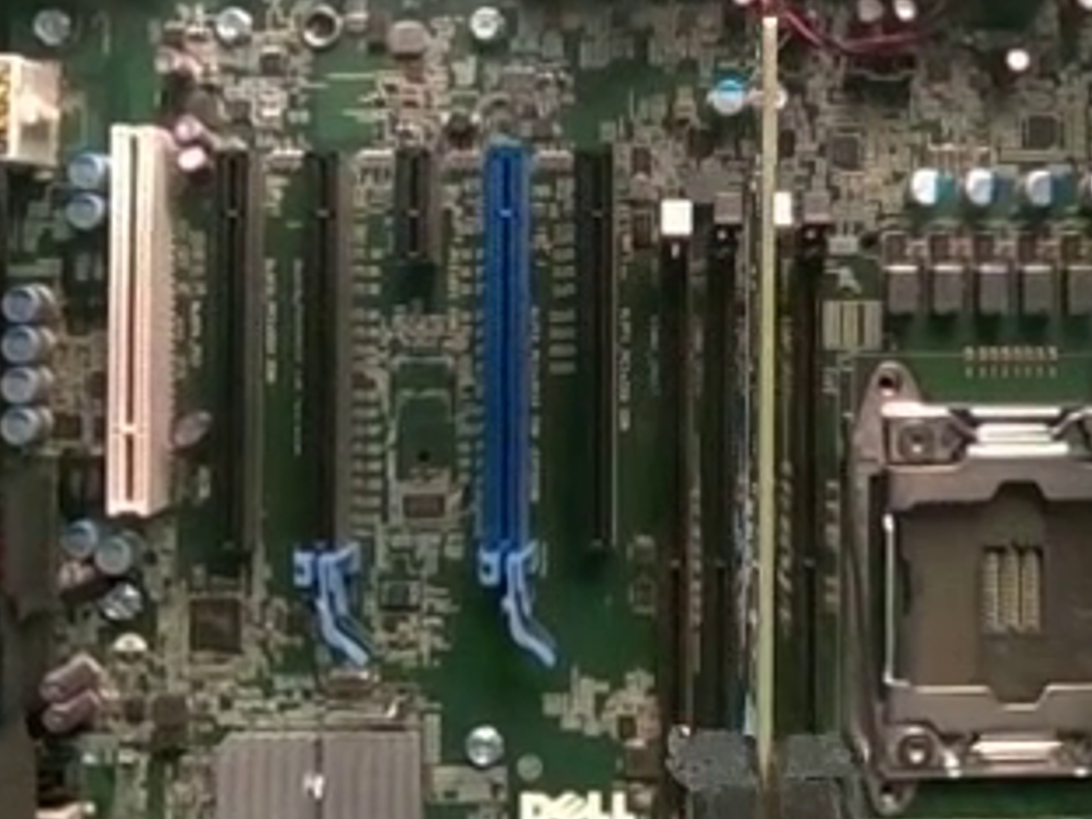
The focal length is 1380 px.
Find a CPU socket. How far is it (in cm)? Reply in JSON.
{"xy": [1006, 554], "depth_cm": 31.6}
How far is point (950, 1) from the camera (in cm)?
32.2
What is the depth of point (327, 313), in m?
0.311
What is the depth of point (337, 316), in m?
0.310
